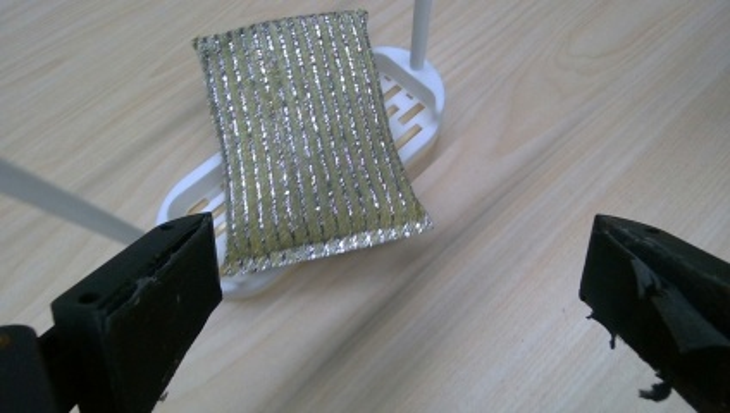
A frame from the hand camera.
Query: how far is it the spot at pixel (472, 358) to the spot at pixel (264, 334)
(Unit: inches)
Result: 4.0 inches
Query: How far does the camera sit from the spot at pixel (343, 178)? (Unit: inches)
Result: 6.6 inches
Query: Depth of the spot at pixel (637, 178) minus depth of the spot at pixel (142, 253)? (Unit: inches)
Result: 5.2 inches
